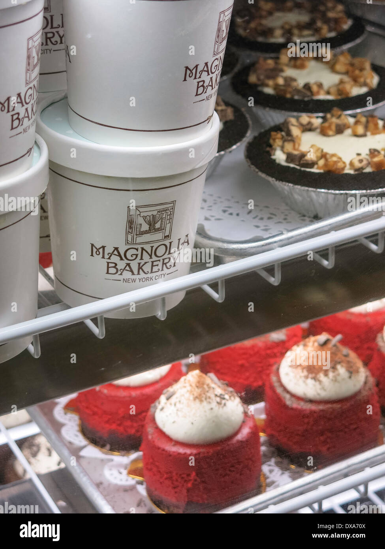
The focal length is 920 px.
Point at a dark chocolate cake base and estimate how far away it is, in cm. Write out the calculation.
Location: (196, 506)
Opposite edges: (156, 506), (262, 491)
Size in the image = √((262 − 156)² + (506 − 491)²) = 107 px
Actual size ≈ 6.3 cm
Depth = focal length × actual size ÷ size in the image = 920 × 6.3 ÷ 107 = 54.2 cm
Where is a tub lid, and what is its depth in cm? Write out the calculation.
Location: (117, 156)
Opposite edges: (38, 133), (213, 157)
Size in the image = √((213 − 38)² + (157 − 133)²) = 177 px
Actual size ≈ 8.9 cm
Depth = focal length × actual size ÷ size in the image = 920 × 8.9 ÷ 177 = 46.3 cm
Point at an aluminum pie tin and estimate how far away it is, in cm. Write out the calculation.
Location: (277, 46)
Opposite edges: (228, 43), (366, 33)
Size in the image = √((366 − 228)² + (43 − 33)²) = 138 px
Actual size ≈ 12.9 cm
Depth = focal length × actual size ÷ size in the image = 920 × 12.9 ÷ 138 = 86.0 cm
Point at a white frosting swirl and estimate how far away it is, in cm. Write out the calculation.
Location: (199, 410)
Opposite edges: (156, 409), (244, 412)
Size in the image = √((244 − 156)² + (412 − 409)²) = 88 px
Actual size ≈ 5.4 cm
Depth = focal length × actual size ÷ size in the image = 920 × 5.4 ÷ 88 = 56.5 cm
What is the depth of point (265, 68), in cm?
82.4
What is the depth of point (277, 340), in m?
0.602
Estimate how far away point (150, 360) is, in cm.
54.2
